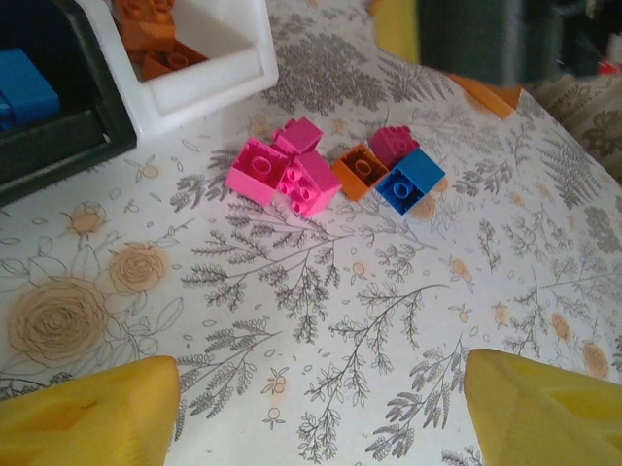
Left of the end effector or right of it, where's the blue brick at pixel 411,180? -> Right
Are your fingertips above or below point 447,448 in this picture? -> Above
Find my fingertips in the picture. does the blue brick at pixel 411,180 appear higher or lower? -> Higher
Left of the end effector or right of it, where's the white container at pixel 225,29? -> Left
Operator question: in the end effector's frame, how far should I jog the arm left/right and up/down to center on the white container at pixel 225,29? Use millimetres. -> Left by 67 millimetres, then up by 86 millimetres
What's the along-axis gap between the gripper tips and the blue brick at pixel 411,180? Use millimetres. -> 202 millimetres
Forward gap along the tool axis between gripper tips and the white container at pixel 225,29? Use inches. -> 9.5 inches
